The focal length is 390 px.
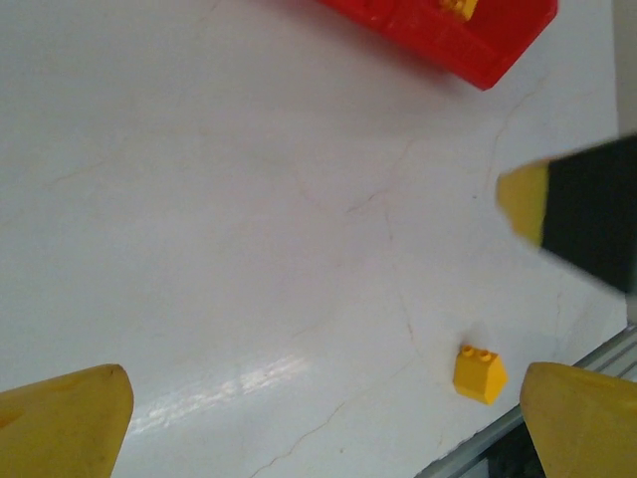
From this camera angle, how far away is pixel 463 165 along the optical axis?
0.34 m

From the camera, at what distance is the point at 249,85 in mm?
228

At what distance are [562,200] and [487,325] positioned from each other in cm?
24.7

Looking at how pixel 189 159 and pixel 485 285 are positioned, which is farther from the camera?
pixel 485 285

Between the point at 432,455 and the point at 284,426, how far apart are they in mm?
153

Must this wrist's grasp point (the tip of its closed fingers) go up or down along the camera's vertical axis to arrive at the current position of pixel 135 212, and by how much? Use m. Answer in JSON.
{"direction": "up", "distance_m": 0.048}

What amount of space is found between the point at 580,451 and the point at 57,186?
0.682 ft

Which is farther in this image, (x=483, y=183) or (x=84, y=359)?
(x=483, y=183)

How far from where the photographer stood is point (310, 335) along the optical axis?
253 mm

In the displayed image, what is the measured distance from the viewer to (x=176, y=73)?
20.5 centimetres

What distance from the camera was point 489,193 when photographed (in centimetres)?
36.1

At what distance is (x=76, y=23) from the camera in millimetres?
180

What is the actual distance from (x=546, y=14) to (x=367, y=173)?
165mm

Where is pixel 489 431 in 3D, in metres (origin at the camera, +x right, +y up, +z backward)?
(0.160, -0.182, -0.366)

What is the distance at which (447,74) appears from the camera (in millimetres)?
327

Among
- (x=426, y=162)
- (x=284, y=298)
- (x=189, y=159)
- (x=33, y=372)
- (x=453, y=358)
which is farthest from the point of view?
(x=453, y=358)

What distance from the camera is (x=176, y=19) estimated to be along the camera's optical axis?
205 millimetres

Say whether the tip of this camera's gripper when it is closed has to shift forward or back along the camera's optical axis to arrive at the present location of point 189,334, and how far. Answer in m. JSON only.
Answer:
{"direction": "forward", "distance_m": 0.117}

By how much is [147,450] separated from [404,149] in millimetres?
254

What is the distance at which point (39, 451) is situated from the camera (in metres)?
0.07

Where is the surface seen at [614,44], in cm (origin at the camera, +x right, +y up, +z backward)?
(39.6, 26.0, -51.9)

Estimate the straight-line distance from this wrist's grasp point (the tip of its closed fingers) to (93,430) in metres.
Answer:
0.05

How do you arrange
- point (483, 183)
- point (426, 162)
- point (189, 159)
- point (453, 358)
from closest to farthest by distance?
point (189, 159)
point (426, 162)
point (453, 358)
point (483, 183)

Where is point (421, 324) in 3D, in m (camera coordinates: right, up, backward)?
(0.082, -0.068, -0.311)

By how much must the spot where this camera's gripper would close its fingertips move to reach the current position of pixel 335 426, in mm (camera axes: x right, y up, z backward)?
(10, -93, -171)

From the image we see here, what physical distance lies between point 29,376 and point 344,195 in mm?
197

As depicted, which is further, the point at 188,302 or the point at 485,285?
the point at 485,285
